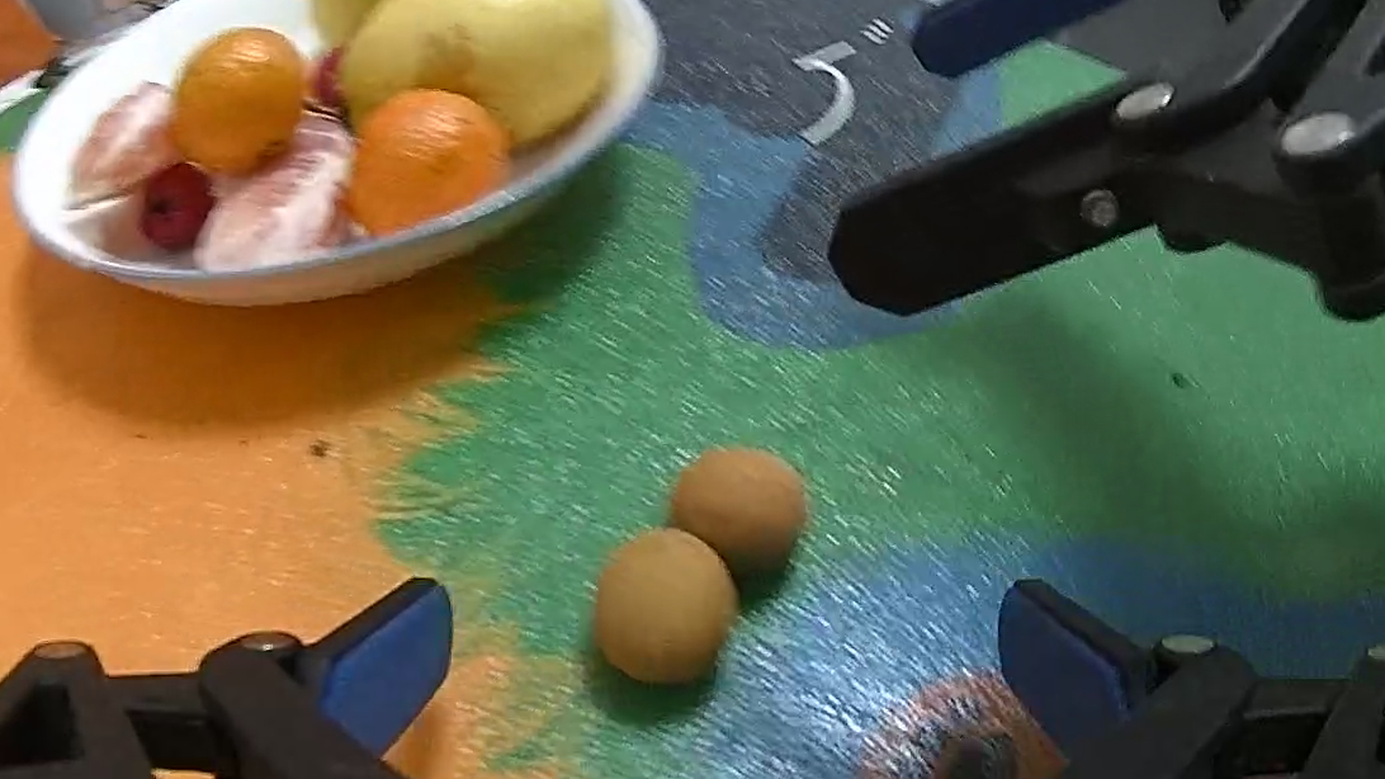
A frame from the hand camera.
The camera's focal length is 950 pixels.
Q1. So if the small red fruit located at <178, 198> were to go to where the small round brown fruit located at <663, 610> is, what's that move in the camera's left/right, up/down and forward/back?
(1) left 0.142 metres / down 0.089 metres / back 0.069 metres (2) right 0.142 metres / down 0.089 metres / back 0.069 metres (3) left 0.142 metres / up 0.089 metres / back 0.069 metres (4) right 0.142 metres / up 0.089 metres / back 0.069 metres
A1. (2) right 0.142 metres / down 0.089 metres / back 0.069 metres

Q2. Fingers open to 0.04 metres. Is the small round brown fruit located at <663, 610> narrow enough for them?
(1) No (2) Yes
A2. (2) Yes

